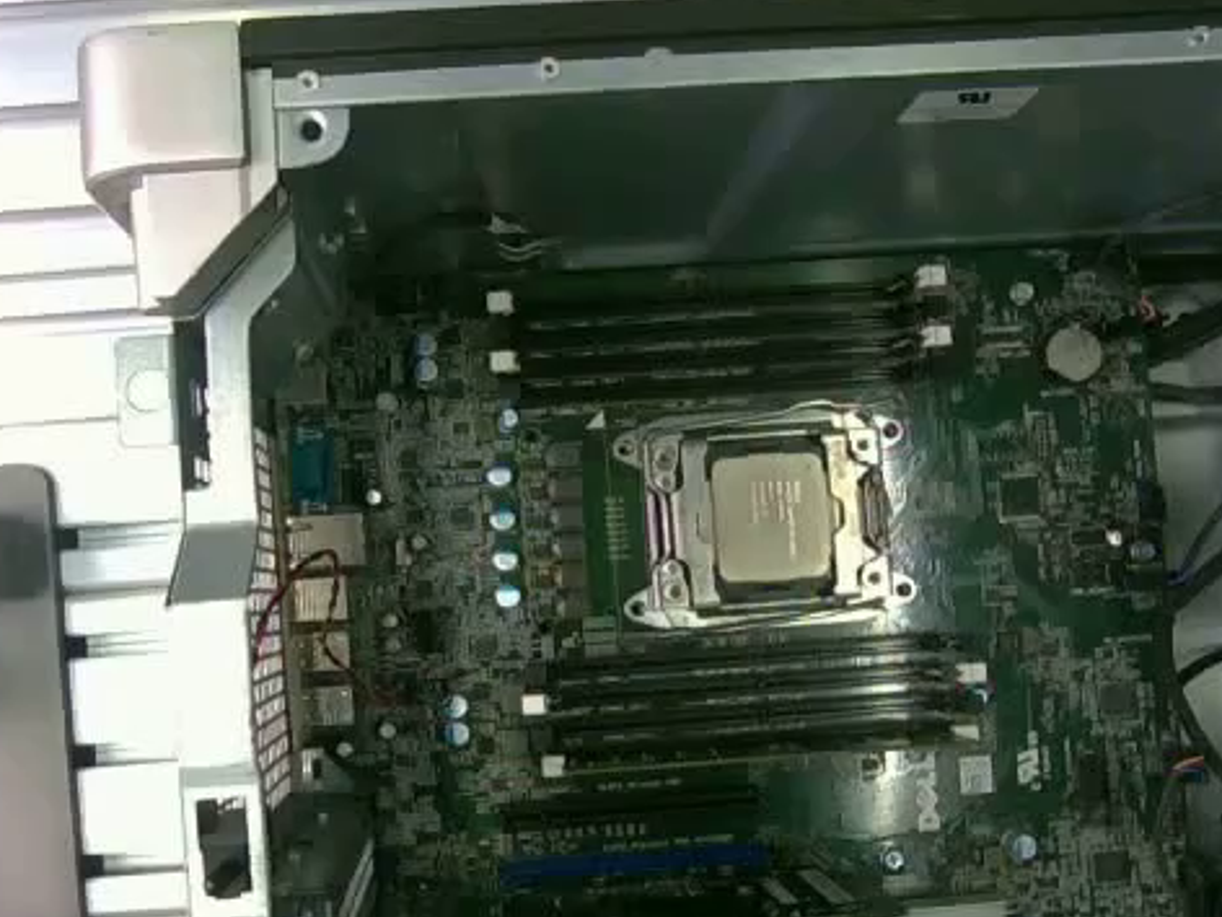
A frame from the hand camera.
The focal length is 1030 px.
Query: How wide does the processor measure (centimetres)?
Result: I'd estimate 4.2 cm.
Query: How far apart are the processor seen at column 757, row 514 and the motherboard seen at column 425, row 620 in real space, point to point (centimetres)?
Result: The distance is about 11.9 cm.
